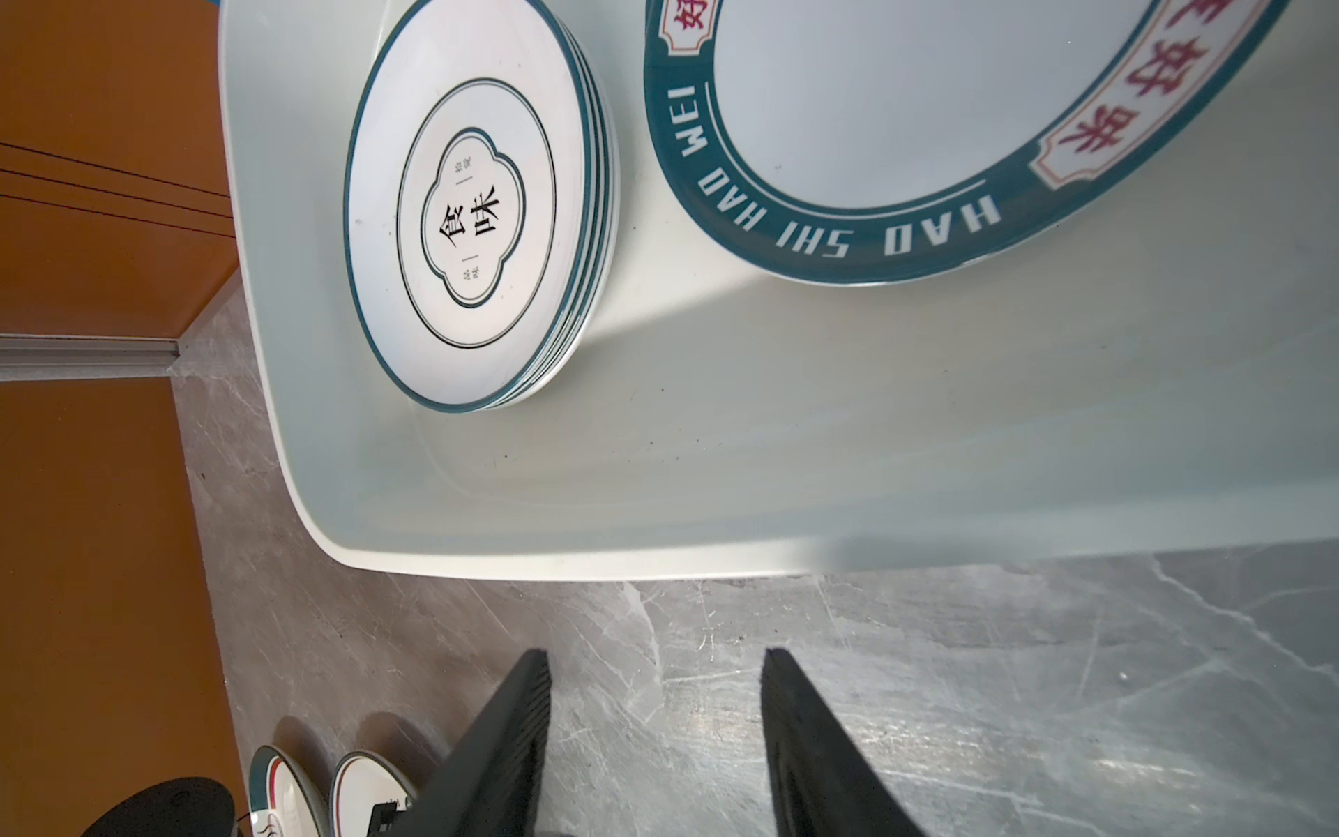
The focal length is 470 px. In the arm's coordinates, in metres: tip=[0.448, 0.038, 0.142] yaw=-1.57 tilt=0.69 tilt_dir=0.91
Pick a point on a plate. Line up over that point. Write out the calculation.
Plate: pixel (876, 141)
Where the gripper would land: (808, 514)
Error right in the image ≈ 0.024 m
Error up in the image ≈ 0.131 m
Image right, in the arm's axes = (cos(yaw), sin(yaw)) = (cos(-1.57), sin(-1.57)) = (0.001, -1.000)
Image up, in the arm's axes = (-sin(yaw), cos(yaw)) = (1.000, 0.001)
Move = error right × image right + error up × image up = 0.024 × (0.001, -1.000) + 0.131 × (1.000, 0.001) = (0.131, -0.024) m
Target = tip + move = (0.448, 0.038) + (0.131, -0.024) = (0.579, 0.014) m
Length of the move = √(0.131² + (-0.024)²) = 0.133 m
Lined up to begin with (within 0.02 m)? 0.133 ≥ 0.02, so no
